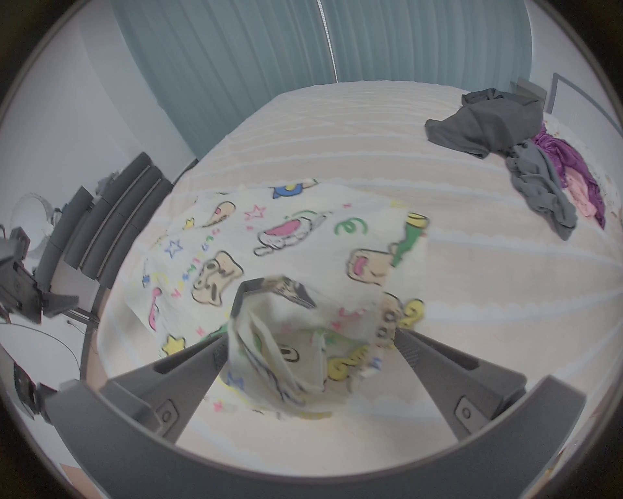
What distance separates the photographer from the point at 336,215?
0.121m

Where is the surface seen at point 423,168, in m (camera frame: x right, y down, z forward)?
(0.161, -0.116, 0.197)

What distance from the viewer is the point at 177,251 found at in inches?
6.06

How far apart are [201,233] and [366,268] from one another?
161 millimetres

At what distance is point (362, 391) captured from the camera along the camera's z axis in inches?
3.57

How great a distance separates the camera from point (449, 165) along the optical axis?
0.192 meters

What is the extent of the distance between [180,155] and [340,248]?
220.7cm

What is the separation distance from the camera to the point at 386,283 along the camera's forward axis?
0.354 ft

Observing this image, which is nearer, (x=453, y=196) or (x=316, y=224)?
(x=316, y=224)

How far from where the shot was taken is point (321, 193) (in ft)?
0.468

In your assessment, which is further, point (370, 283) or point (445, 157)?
point (445, 157)

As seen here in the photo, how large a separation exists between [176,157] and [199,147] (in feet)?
0.974

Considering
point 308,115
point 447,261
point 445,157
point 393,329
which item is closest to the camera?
point 393,329

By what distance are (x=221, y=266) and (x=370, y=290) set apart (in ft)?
0.393

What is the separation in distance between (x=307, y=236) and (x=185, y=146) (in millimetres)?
2242

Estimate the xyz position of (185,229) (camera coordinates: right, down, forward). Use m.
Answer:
(-0.158, -0.026, 0.180)

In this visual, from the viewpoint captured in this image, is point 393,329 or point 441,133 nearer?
point 393,329

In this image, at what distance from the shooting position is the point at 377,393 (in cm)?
8.9

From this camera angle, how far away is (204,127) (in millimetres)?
1314

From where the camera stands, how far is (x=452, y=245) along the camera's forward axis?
0.444 ft

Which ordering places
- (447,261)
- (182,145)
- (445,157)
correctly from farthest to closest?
(182,145) > (445,157) > (447,261)

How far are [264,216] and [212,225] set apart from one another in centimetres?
6.4

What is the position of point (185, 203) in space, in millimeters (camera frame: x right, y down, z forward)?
(-274, -102, 305)
